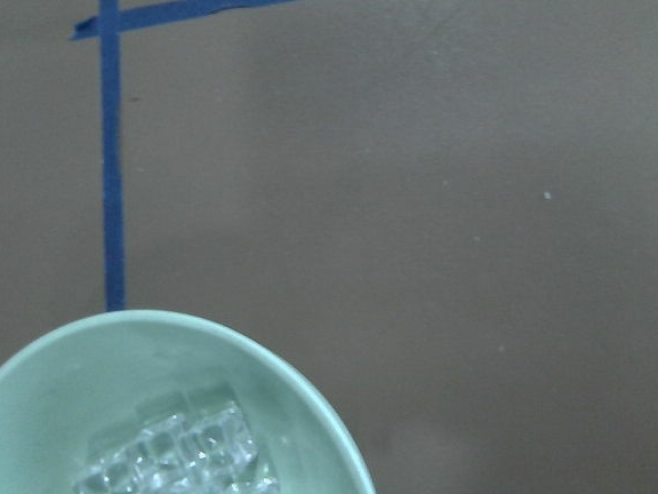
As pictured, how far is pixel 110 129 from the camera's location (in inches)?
9.53

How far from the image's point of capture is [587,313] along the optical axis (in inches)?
7.85

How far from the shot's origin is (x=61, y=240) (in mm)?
242

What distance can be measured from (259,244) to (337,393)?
0.230 feet

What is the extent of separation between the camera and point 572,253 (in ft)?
0.663

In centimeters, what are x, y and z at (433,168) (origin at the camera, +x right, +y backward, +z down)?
(4.2, -21.4, -3.2)

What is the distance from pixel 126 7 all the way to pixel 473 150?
171mm

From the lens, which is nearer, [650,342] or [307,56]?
[650,342]

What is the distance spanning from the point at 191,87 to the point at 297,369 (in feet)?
0.434

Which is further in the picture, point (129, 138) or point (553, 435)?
point (129, 138)

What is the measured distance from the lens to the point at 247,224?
22.7cm

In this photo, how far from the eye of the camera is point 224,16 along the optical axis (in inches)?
9.30

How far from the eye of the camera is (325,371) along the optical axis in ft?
0.705

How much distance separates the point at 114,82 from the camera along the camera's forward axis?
24.3 cm

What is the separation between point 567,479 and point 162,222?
7.63 inches

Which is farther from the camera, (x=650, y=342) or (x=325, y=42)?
(x=325, y=42)

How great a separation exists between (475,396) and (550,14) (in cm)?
15.4

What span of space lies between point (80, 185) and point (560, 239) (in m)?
0.208

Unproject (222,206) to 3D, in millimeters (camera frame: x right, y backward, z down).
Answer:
(-46, -230, -18)

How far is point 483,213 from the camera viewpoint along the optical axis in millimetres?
209

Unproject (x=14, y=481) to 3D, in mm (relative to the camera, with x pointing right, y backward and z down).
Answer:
(-111, -186, 83)
